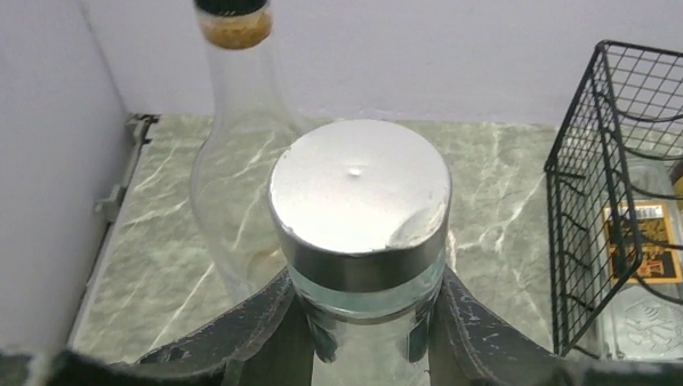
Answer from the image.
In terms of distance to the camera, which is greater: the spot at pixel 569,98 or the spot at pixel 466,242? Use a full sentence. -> Of the spot at pixel 569,98 and the spot at pixel 466,242, the one farther from the camera is the spot at pixel 569,98.
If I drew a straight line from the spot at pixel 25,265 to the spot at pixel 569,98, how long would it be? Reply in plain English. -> Straight-line distance, the spot at pixel 25,265 to the spot at pixel 569,98: 19.5 in.
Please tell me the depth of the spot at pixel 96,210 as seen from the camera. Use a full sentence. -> From where the picture was taken, the spot at pixel 96,210 is about 18.2 in away.
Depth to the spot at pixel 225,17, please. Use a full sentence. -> The camera is separated from the spot at pixel 225,17 by 7.7 in.
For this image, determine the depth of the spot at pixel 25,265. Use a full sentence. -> Relative to the camera, the spot at pixel 25,265 sits at a depth of 14.5 in.
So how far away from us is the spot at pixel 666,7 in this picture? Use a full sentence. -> The range from the camera to the spot at pixel 666,7 is 16.3 in.
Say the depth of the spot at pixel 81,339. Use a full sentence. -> From where the picture was taken, the spot at pixel 81,339 is about 14.7 in away.
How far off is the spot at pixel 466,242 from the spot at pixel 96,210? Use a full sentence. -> The distance from the spot at pixel 96,210 to the spot at pixel 466,242 is 12.9 in.
